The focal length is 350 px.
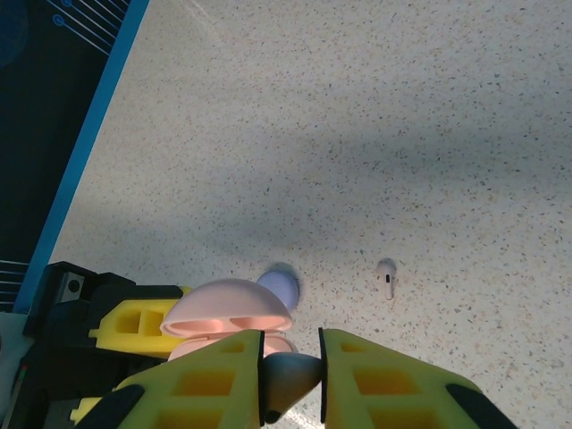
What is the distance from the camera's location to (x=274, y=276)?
1.187ft

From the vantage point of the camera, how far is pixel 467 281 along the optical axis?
29.4 cm

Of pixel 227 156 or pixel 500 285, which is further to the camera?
pixel 227 156

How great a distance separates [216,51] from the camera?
521mm

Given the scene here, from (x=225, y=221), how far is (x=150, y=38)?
1.334ft

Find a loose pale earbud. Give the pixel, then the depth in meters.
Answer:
(386,278), 0.317 meters

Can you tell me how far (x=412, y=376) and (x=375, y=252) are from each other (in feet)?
0.915

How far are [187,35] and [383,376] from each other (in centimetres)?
62.4

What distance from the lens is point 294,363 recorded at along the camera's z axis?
8.3cm

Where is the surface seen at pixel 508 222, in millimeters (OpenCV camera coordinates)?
(185, 4, 291)

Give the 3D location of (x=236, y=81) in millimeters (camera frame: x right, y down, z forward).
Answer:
(-71, -190, 485)

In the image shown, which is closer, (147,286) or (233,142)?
(147,286)

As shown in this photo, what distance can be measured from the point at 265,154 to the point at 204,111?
0.460 feet

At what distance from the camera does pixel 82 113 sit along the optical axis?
0.670 metres

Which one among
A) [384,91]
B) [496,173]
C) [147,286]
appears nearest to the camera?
[147,286]

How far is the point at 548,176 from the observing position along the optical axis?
0.935 ft

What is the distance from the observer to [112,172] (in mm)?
571

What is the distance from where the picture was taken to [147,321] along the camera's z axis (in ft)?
0.467
